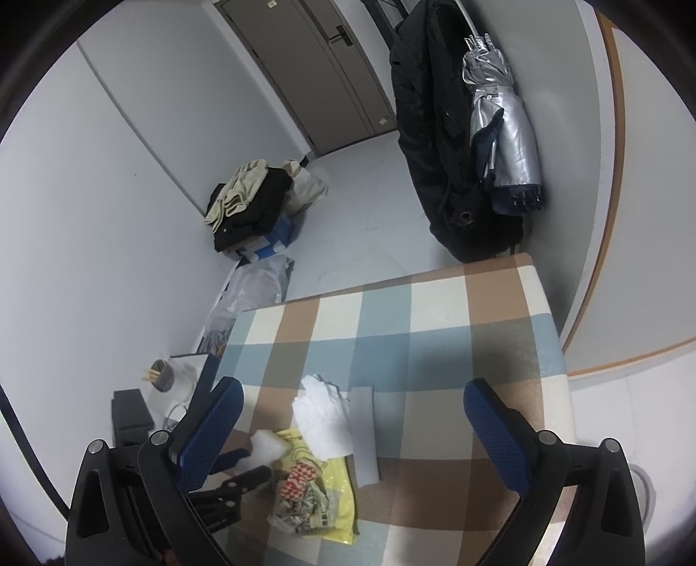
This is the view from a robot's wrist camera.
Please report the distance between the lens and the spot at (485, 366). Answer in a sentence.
That's 0.215 m.
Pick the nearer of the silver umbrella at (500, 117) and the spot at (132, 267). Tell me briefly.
The silver umbrella at (500, 117), I think.
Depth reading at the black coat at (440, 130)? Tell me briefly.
Roughly 0.281 m.
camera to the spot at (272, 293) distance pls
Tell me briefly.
Approximately 1.052 m.
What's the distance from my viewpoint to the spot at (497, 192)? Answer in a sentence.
It's about 0.270 m away.
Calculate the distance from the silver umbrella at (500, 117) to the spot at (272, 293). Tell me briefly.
~0.993 m
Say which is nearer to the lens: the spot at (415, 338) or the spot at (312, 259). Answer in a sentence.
The nearer one is the spot at (415, 338).
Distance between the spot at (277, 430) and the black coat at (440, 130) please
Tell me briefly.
Looks like 0.414 m.
